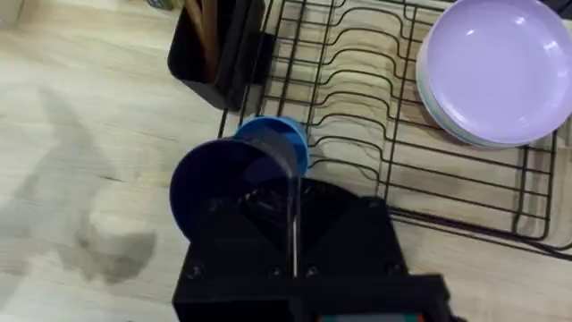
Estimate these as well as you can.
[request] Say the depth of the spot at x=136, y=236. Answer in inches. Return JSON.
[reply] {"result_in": 16.0}
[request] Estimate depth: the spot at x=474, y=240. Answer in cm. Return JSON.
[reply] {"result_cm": 39.8}
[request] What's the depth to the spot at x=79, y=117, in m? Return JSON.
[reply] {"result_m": 0.434}
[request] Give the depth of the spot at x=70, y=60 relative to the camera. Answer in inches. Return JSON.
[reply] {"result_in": 17.6}
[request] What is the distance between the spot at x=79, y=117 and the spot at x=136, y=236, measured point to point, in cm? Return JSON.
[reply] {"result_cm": 17.7}
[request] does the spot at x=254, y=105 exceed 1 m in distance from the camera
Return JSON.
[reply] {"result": false}
